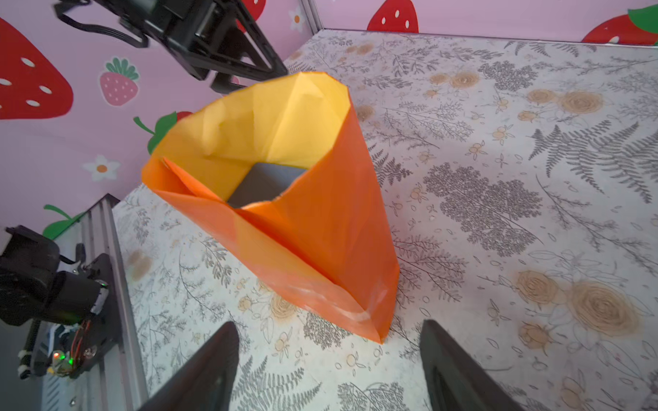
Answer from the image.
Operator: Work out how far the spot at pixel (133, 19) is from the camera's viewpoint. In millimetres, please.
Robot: approximately 200mm
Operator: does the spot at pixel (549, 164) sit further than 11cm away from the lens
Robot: yep
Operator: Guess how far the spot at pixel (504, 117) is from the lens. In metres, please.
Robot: approximately 0.330m
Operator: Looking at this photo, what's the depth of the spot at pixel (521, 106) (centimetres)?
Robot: approximately 32.9cm
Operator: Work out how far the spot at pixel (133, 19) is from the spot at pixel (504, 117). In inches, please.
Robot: approximately 16.7in
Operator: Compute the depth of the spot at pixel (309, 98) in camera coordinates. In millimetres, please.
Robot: approximately 182mm
